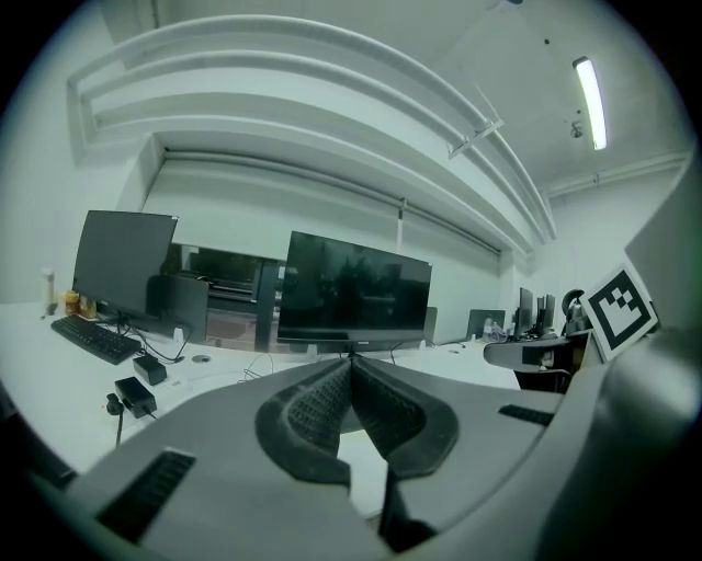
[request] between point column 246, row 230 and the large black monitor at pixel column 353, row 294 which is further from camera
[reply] Point column 246, row 230 is farther.
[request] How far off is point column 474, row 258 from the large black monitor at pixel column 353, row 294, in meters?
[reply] Just about 1.745 meters.
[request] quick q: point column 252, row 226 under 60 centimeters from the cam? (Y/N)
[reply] N
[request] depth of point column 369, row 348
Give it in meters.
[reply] I'd say 0.733 meters.
